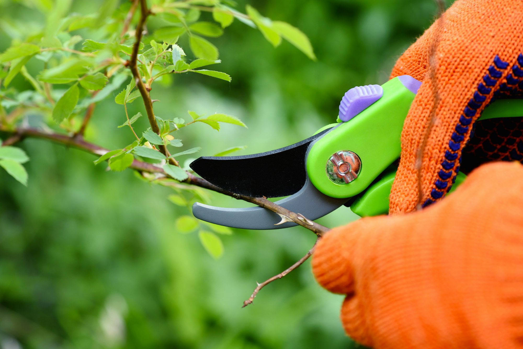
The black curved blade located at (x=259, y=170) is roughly 2 cm across.
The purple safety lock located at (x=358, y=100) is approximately 1 cm in width.
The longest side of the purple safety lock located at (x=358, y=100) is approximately 2 cm.
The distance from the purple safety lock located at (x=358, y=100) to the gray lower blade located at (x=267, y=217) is 6 cm.
